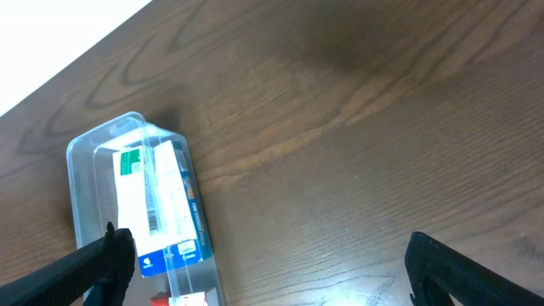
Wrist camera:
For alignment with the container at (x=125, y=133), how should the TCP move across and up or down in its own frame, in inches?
7.8 inches to the left / 2.4 inches down
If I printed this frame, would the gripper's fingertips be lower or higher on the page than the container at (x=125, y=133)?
lower
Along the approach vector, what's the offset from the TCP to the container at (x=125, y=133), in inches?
11.0 inches
